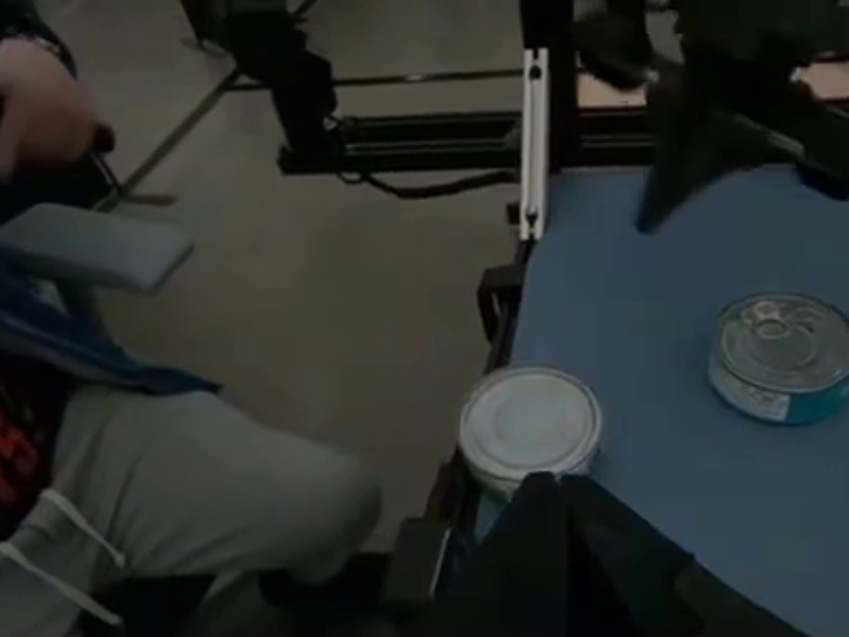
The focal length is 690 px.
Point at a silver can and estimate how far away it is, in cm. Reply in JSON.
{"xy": [528, 427], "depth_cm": 38.5}
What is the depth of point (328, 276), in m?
1.896
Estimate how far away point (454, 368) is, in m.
1.601
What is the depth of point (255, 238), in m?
2.064
